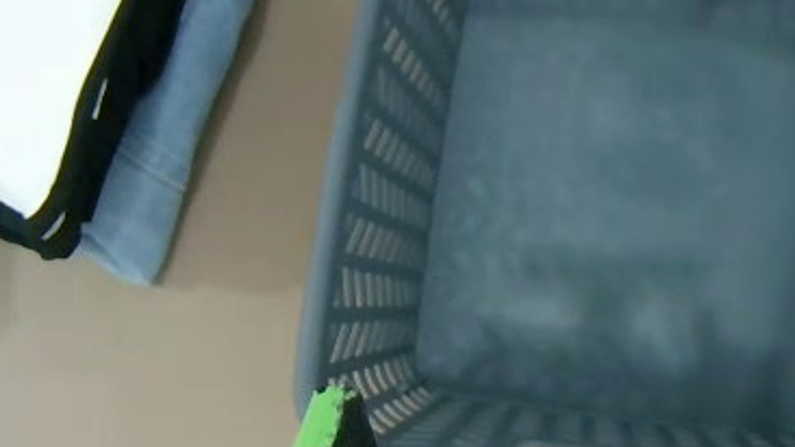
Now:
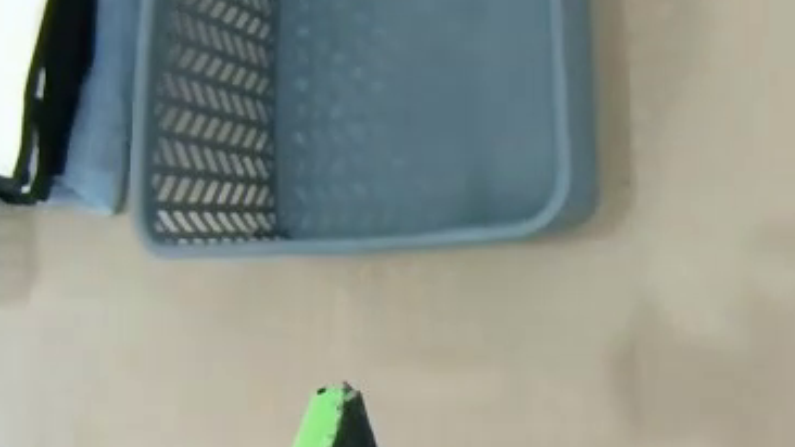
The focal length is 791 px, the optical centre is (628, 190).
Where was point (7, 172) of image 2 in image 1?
[24, 209]
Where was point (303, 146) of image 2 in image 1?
[466, 270]
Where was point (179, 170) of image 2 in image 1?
[351, 311]
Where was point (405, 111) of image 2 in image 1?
[620, 259]
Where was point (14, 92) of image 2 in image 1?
[54, 97]
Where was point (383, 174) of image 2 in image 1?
[578, 333]
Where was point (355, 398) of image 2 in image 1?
on the gripper
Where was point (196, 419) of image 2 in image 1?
out of view
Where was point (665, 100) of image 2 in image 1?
out of view
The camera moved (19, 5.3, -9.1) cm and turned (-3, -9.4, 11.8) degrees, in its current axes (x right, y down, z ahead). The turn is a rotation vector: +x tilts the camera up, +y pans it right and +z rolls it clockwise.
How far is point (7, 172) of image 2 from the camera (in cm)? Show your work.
In image 1: (24, 209)
Lens distortion: too large to triangulate
Estimated depth ≈ 38.1 cm
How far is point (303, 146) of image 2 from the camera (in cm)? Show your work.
In image 1: (466, 270)
Lens distortion: too large to triangulate
Estimated depth ≈ 45.6 cm
